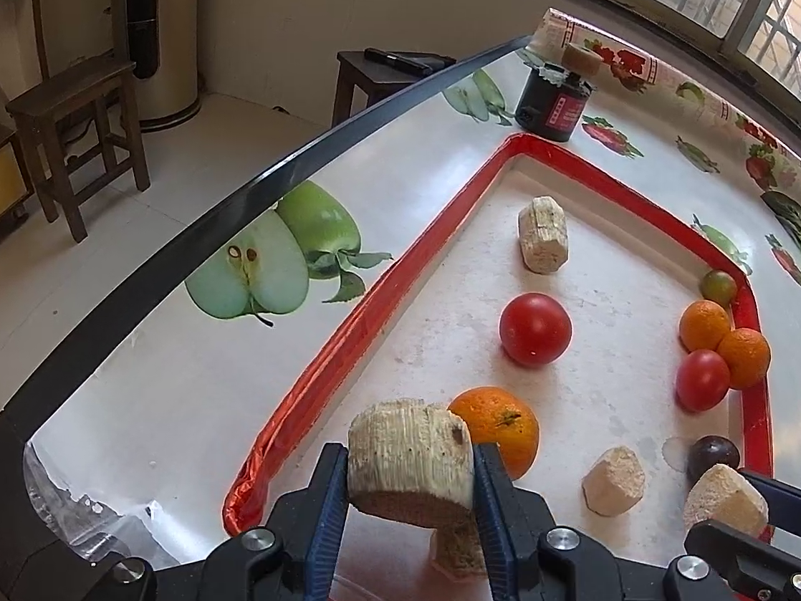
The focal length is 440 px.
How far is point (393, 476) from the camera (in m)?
0.102
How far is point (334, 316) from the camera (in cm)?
18.9
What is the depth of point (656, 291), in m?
0.255
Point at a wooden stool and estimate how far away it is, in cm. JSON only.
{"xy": [82, 87], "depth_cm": 84.3}
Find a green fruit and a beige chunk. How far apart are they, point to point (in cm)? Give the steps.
Green fruit: at (257, 271), depth ≈ 17.9 cm
Beige chunk: at (408, 448), depth ≈ 10.4 cm
Gap across the image ≈ 8.5 cm
Depth gap = 17.9 - 10.4 = 7.5 cm
Total distance = sqrt(gap across the image^2 + depth gap^2) = sqrt(8.5^2 + 7.5^2) = 11.3 cm
